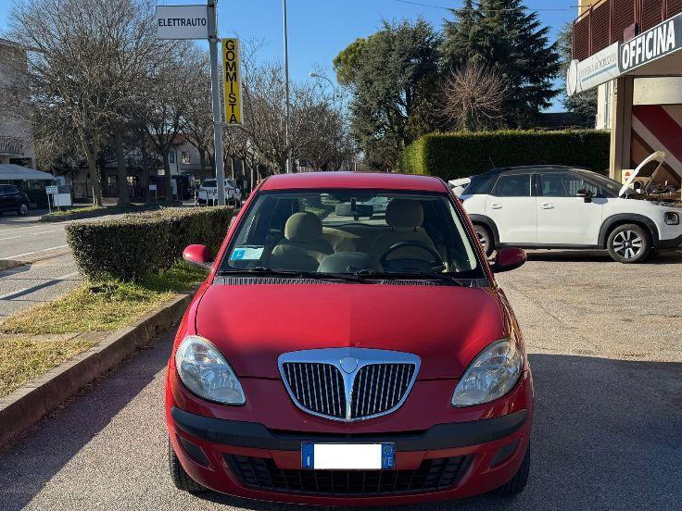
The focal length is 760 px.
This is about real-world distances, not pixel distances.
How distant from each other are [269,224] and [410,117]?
41.4 m

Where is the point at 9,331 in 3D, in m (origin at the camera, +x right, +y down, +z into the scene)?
(-3.11, 0.72, 7.21)

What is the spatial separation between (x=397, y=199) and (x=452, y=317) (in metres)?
1.38

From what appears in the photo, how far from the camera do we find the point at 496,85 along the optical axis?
1620 inches

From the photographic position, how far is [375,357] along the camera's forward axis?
3213mm

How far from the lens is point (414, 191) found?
15.9 ft

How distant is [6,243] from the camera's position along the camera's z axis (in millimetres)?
20083

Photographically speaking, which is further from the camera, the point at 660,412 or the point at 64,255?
the point at 64,255

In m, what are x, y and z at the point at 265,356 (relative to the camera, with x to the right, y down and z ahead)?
(-0.33, 0.44, 3.29)

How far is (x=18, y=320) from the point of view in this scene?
767 centimetres

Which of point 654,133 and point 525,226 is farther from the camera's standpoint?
point 654,133

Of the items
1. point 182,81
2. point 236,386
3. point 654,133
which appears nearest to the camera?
point 236,386

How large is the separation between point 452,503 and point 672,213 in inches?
409

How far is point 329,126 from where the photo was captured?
45.3m

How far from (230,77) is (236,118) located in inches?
33.9

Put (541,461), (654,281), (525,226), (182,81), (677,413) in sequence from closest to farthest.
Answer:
1. (541,461)
2. (677,413)
3. (654,281)
4. (525,226)
5. (182,81)

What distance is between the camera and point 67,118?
1556 inches

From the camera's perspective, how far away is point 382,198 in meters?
4.80

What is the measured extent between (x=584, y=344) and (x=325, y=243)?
3.59 metres

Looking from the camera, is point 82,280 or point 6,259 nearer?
point 82,280

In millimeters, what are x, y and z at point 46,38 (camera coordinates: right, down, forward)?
(-14374, -10584, 38174)

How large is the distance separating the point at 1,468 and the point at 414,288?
2.50 metres

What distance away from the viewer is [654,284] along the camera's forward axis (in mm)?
10529
